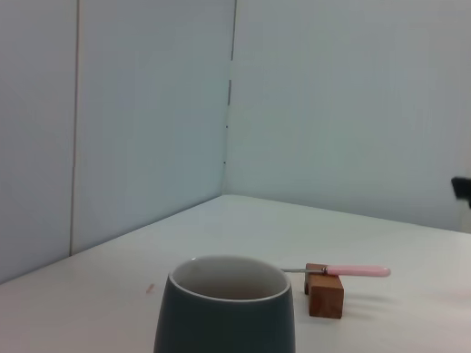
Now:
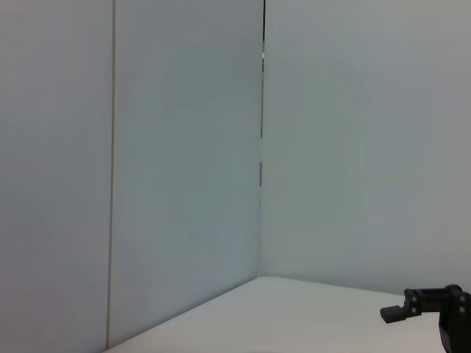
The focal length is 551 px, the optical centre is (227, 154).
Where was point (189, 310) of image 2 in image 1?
[153, 223]
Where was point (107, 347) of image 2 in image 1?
[70, 253]
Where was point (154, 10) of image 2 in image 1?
out of view
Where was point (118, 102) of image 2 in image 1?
[84, 4]
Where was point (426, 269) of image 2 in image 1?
[385, 190]
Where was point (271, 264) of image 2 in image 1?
[236, 183]
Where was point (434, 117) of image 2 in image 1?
[405, 41]
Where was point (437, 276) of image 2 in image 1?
[395, 198]
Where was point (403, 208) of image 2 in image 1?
[367, 131]
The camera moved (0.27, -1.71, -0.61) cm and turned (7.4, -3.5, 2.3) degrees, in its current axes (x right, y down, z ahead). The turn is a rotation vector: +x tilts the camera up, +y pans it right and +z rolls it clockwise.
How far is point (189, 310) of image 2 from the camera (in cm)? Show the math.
Match in image 1: (153, 223)
Lens distortion: small
Corrected for the turn = (153, 223) rotated by (-7.4, 3.5, -2.3) degrees = (190, 299)
Disparity in y = 299 - 310 = -11 px
Pixels from centre = 299 - 154 = 145 px
Depth = (focal length × move down - pixels from centre × move ahead) / disparity = (551 × (-1.71) - 145 × (-0.61)) / (-11) = (-942.21 - (-88.45)) / (-11) = -853.76 / (-11) = 77.6 cm
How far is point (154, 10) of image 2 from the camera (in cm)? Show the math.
Match in image 1: out of view, so can't triangulate
Depth by eye ≈ 69.3 cm
